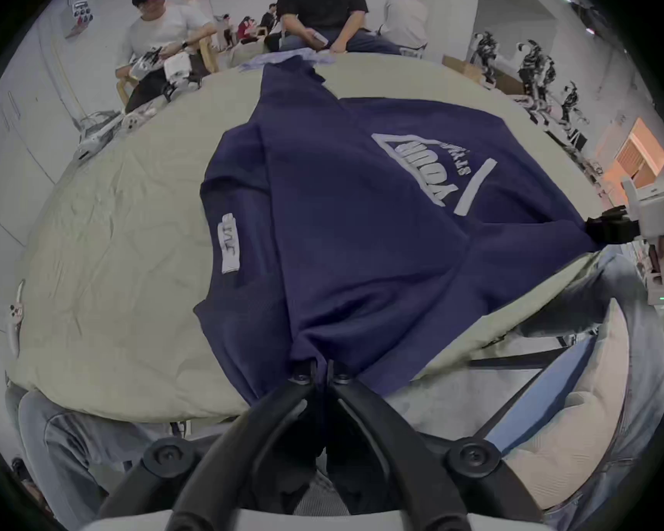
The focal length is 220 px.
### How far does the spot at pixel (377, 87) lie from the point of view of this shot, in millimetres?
roughly 396 mm

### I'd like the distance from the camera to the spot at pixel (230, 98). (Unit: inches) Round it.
roughly 15 in

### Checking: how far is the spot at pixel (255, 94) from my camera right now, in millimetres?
roughly 380 mm

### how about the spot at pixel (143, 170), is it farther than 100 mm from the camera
yes

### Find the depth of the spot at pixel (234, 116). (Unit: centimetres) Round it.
roughly 32 cm

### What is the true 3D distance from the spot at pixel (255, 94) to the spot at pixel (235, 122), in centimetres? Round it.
roughly 16 cm

